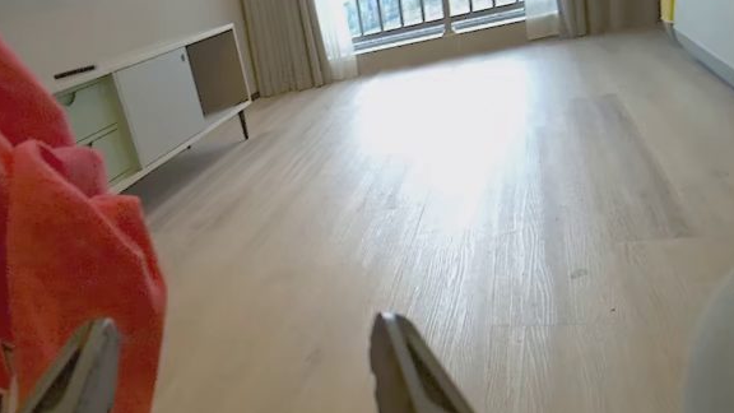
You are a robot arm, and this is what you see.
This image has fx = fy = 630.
Operator: Looking at this photo, what's the depth of point [288, 240]?
Robot: 5.2 feet
Operator: does point [688, 246] exceed 7 feet in distance from the camera
Return a boolean.
Robot: false
Operator: Tell me which of point [324, 314] and point [529, 375] is more distant from the lens.
Robot: point [324, 314]
Operator: I need the actual distance from point [288, 240] to point [435, 251], not the on-screen one.
Robot: 1.3 feet
Operator: Between point [435, 251] and point [315, 398], which is further from where the shot was taken?
Robot: point [435, 251]
Operator: How far away does point [432, 47] sit from the point where this was shot?
Robot: 11.5 feet
